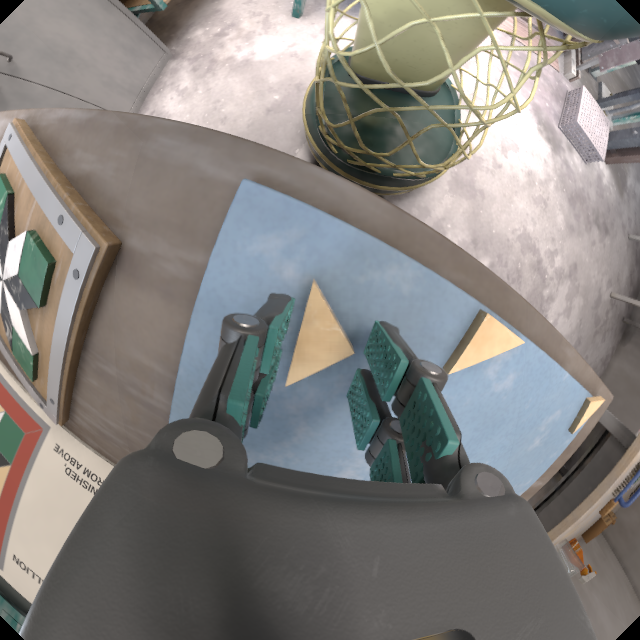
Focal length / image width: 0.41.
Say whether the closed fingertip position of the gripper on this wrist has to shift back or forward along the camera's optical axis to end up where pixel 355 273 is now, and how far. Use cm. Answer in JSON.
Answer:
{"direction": "forward", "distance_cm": 1.9}

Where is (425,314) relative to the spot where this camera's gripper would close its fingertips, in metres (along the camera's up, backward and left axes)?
(0.026, -0.027, -0.064)

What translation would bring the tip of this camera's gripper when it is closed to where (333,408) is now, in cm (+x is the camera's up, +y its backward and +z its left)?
(-3.9, -4.9, -0.8)

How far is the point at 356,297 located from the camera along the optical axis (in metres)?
0.151

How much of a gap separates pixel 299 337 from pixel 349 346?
0.029m

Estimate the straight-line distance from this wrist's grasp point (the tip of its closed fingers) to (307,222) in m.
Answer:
0.077

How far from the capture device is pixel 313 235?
13.9 centimetres

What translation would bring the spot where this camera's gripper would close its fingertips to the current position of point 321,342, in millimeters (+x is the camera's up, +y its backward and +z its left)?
(10, -22, 1)

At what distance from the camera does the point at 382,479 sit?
0.271 ft

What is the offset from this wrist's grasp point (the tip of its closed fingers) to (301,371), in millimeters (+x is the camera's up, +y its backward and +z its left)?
(-8, -28, 13)

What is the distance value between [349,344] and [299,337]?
0.095 feet

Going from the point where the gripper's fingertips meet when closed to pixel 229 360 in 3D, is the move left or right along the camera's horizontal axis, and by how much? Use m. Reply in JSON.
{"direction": "left", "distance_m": 0.025}

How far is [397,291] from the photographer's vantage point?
0.149 metres

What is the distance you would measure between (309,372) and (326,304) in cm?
4.3

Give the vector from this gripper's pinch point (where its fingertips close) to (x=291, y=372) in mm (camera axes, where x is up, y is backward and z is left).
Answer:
(-9, -28, 19)

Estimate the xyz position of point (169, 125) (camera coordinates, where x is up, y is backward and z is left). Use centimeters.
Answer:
(13.1, -12.1, 10.1)

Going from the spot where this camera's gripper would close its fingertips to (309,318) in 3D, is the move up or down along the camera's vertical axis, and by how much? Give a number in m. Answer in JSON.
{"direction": "up", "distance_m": 0.023}

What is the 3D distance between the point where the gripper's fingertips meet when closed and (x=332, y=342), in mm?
25

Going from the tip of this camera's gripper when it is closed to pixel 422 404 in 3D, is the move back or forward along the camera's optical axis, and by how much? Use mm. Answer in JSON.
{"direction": "back", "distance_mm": 51}

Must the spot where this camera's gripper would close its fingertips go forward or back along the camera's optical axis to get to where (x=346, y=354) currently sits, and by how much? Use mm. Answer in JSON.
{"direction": "forward", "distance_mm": 24}
